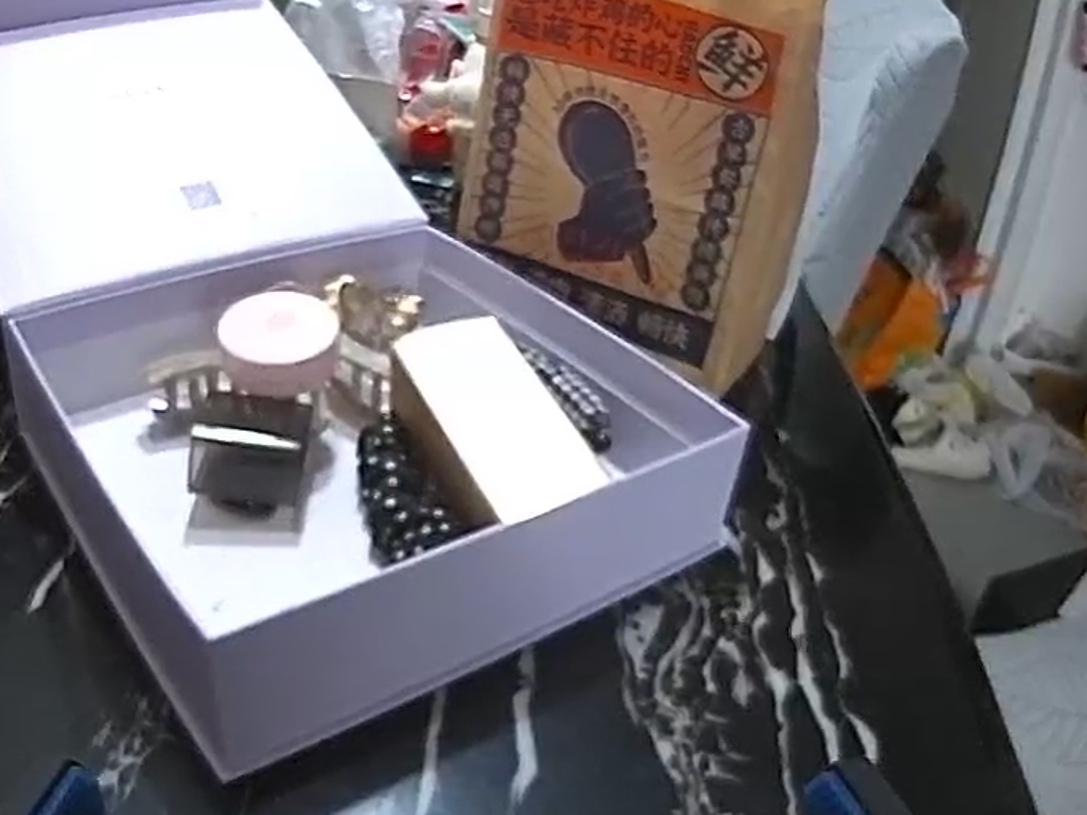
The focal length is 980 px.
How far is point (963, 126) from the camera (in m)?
2.096
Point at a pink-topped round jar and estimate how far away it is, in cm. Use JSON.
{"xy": [280, 337], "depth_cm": 38.8}
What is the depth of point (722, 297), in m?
0.444
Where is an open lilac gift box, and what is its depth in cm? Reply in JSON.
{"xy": [316, 680], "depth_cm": 28.4}
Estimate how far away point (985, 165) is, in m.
1.965
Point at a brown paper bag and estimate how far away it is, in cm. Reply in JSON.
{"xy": [636, 137], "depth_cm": 43.3}
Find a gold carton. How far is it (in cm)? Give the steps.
Position in the image: (492, 433)
Opposite edges: (425, 465), (543, 381)
Size in pixels = sqrt((543 - 425)^2 + (465 - 381)^2) = 145 px
True size: about 5.4 cm
Distance from the camera = focal length * true size / size in pixels = 980 * 5.4 / 145 = 36.5 cm
